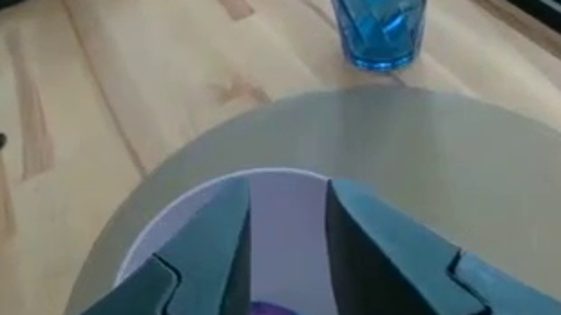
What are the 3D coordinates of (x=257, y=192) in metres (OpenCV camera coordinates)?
(-0.014, 0.020, 0.341)

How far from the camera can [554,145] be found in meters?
0.42

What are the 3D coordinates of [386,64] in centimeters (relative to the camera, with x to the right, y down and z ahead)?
(8.5, -7.7, 48.5)

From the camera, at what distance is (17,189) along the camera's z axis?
0.46 metres

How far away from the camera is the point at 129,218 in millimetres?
427

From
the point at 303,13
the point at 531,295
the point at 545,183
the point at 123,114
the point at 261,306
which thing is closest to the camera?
the point at 531,295

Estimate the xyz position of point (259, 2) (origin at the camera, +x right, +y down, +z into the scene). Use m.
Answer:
(-0.021, -0.154, 0.579)

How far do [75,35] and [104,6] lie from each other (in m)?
0.05

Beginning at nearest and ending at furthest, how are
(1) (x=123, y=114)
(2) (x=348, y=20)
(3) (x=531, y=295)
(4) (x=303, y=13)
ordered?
(3) (x=531, y=295), (2) (x=348, y=20), (1) (x=123, y=114), (4) (x=303, y=13)

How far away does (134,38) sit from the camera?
1.866 ft

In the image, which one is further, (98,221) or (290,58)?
(290,58)

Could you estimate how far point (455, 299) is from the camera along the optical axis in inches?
2.71

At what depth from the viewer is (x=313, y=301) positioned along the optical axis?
0.35 m

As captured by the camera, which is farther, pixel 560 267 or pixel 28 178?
pixel 28 178

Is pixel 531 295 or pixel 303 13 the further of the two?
pixel 303 13

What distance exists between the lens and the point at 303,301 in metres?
0.35

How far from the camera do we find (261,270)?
355 mm

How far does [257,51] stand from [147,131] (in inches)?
4.88

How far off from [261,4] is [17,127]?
25.7 cm

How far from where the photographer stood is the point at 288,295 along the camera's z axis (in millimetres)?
354

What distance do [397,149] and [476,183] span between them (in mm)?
60

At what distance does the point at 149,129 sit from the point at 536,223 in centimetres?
29.4
